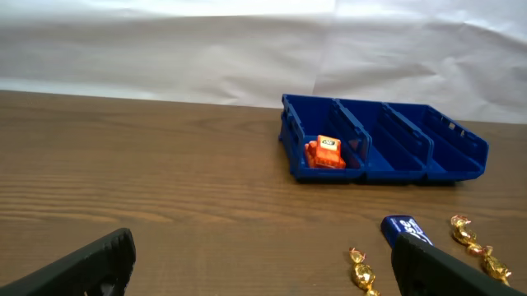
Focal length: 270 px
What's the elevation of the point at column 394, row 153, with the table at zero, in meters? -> about 0.026m
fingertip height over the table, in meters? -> about 0.168m
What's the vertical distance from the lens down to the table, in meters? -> about 0.249m
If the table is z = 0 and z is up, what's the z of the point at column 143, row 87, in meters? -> about 0.029m
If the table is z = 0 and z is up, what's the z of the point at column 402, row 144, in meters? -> about 0.048m
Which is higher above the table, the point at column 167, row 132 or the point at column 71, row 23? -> the point at column 71, row 23
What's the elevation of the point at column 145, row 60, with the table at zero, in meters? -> about 0.087m
